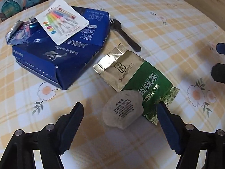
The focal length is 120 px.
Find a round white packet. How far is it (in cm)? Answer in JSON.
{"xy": [123, 111], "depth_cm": 12.5}
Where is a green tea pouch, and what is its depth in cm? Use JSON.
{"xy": [136, 78], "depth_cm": 14.8}
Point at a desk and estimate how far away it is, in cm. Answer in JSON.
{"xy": [159, 19], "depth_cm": 29.0}
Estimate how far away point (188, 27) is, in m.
0.296
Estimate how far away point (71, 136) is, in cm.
7.8
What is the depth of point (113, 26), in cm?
23.6
